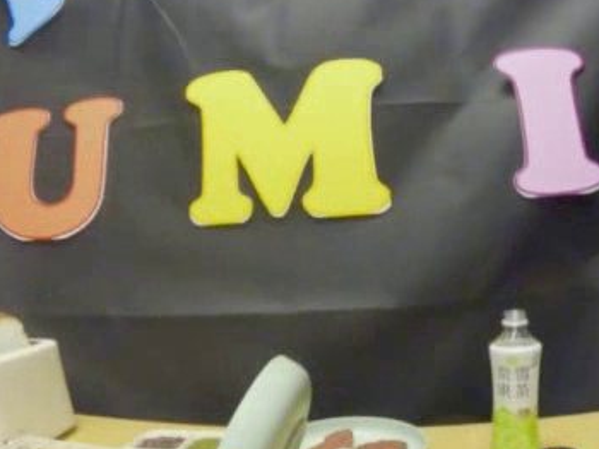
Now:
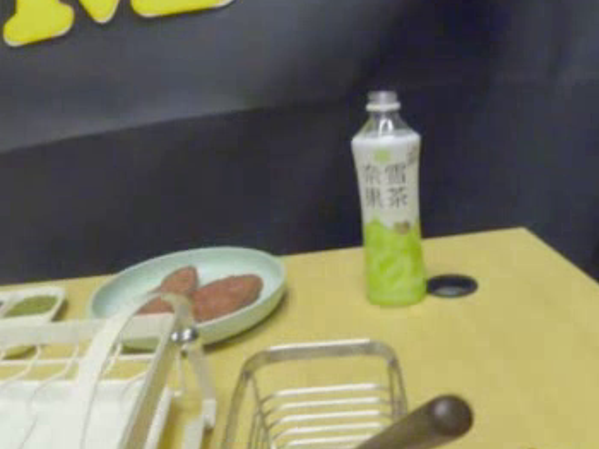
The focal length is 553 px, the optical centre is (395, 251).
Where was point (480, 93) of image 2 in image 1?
[594, 293]
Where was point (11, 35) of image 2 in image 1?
[196, 215]
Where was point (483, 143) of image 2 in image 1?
[595, 340]
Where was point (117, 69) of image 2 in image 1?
[288, 259]
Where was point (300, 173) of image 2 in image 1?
[442, 365]
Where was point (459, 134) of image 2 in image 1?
[576, 334]
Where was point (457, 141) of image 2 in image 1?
[574, 339]
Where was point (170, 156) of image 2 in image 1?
[332, 338]
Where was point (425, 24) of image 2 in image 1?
[548, 234]
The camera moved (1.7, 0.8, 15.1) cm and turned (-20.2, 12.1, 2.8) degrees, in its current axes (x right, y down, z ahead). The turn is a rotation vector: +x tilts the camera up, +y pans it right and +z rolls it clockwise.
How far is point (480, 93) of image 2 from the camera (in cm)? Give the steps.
Match in image 1: (594, 293)
Lens distortion: too large to triangulate
Estimated depth ~ 75.2 cm
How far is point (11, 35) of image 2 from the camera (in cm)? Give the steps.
Match in image 1: (196, 215)
Lens distortion: too large to triangulate
Estimated depth ~ 57.2 cm
